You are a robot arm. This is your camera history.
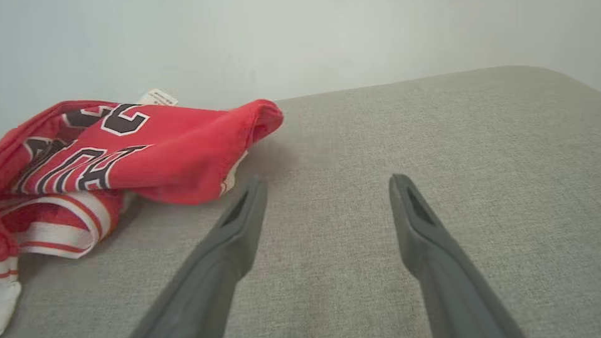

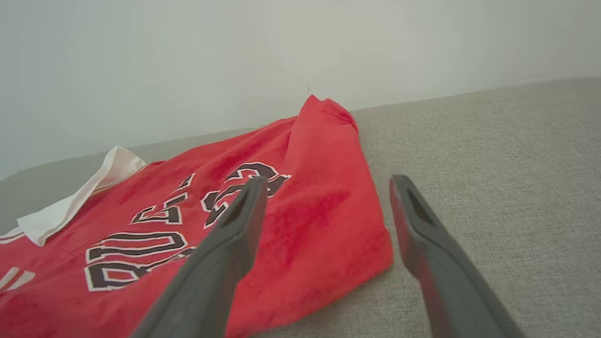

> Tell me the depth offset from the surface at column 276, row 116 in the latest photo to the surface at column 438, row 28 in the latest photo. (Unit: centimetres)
-14
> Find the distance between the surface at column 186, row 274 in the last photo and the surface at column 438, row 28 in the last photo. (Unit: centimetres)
57
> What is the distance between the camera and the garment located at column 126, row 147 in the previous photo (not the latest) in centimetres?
24
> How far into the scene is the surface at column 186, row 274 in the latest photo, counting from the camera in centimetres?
7
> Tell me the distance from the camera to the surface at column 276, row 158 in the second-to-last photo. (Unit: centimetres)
29
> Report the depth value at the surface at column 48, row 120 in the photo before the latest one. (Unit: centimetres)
25
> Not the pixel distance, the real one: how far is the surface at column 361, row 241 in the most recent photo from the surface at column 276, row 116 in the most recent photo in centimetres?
48
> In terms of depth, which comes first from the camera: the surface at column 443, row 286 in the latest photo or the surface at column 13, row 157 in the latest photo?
surface at column 443, row 286 in the latest photo
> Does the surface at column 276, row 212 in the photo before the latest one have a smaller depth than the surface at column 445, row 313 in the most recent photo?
No
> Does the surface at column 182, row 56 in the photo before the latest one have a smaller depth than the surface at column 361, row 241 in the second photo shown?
No
